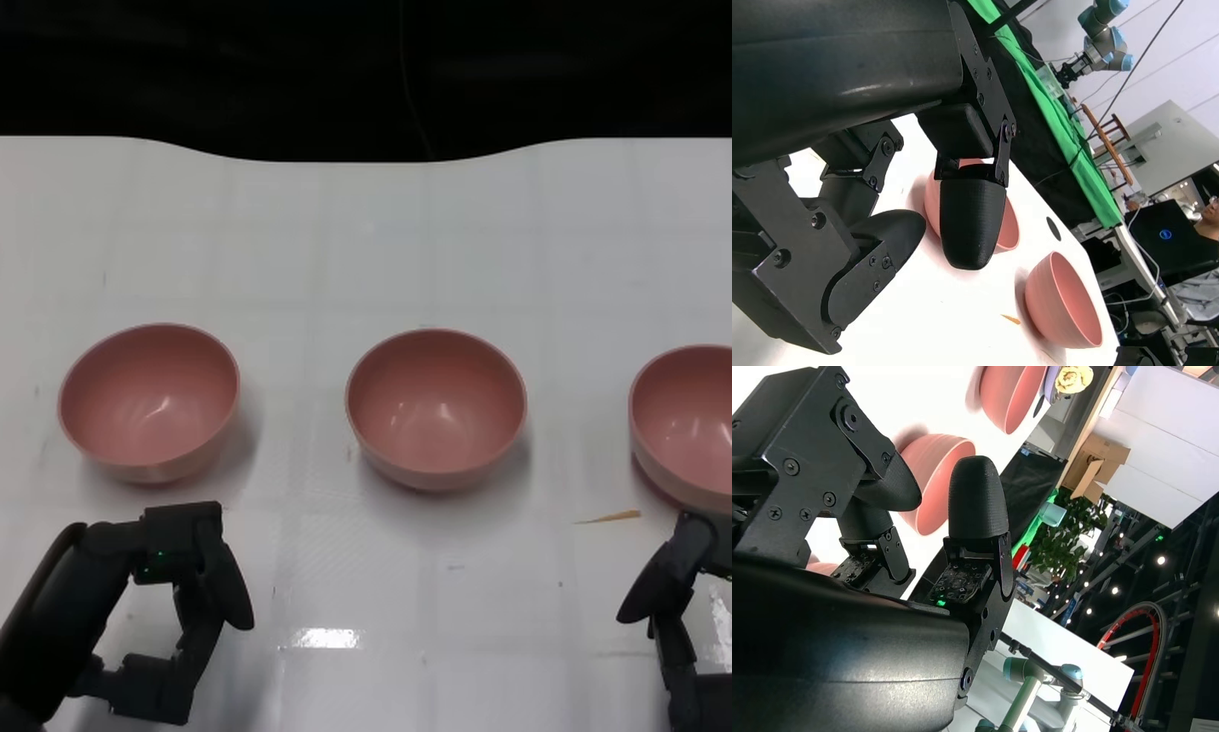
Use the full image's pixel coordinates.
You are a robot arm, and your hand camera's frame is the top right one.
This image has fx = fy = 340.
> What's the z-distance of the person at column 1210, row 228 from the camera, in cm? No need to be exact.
150 cm
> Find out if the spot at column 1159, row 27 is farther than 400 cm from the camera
no
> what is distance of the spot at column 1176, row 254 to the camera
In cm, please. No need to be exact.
149 cm
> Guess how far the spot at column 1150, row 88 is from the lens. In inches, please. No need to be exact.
88 in
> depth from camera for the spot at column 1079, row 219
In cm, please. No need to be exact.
121 cm
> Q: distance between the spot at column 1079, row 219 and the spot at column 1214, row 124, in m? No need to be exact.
1.76 m
